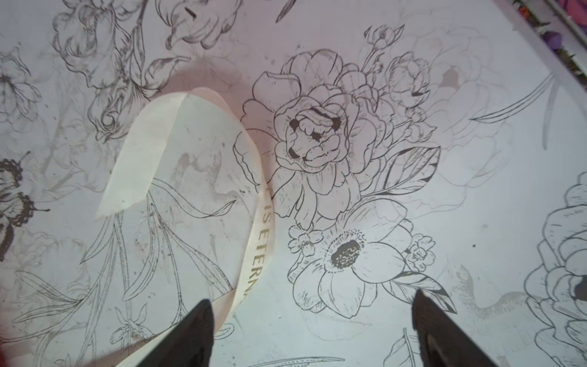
Prompt: In the actual world, the spot at pixel (106, 143) is how far from the spot at pixel (531, 176)?
[1] 13.8 centimeters
[2] 30.1 centimeters
Response: [2] 30.1 centimeters

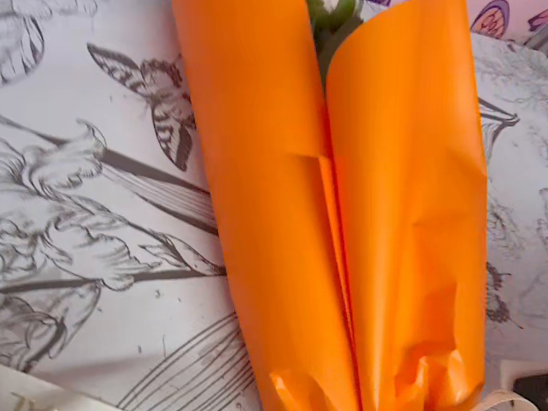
Prompt: In the actual world, the spot at pixel (36, 392) is how far from the spot at pixel (350, 280)?
[1] 1.4 centimeters
[2] 3.0 centimeters
[3] 14.2 centimeters
[4] 6.5 centimeters
Response: [3] 14.2 centimeters

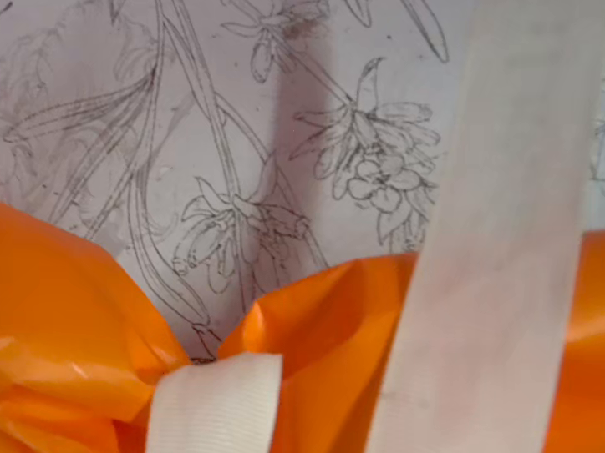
Prompt: In the actual world, the spot at pixel (334, 279) is how far from the spot at pixel (344, 178)?
[1] 13.5 centimeters
[2] 8.2 centimeters
[3] 4.9 centimeters
[4] 3.0 centimeters
Response: [2] 8.2 centimeters

